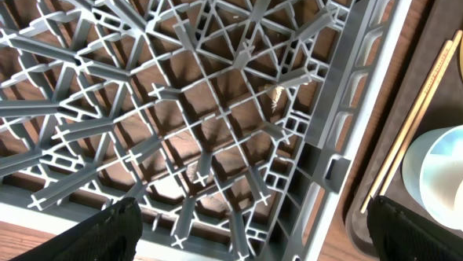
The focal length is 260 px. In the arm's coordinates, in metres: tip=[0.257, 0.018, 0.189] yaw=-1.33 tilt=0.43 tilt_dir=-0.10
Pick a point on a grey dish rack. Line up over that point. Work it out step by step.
Grey dish rack: pixel (328, 127)
Where the gripper would land: (224, 140)
Gap right in the picture ≈ 0.099 m
Gap up in the picture ≈ 0.020 m
Picture right, in the arm's axes = (cos(yaw), sin(yaw)) = (cos(-1.33), sin(-1.33)) = (0.238, -0.971)
Picture up, in the arm's axes = (-sin(yaw), cos(yaw)) = (0.971, 0.238)
Move = gap right * picture right + gap up * picture up = 0.099 * (0.238, -0.971) + 0.020 * (0.971, 0.238) = (0.043, -0.091) m
New position = tip + move = (0.257, 0.018) + (0.043, -0.091) = (0.300, -0.073) m
Length of the move = sqrt(0.043^2 + (-0.091)^2) = 0.101 m
Lined up before moving (within 0.02 m)? 0.101 >= 0.02, so no
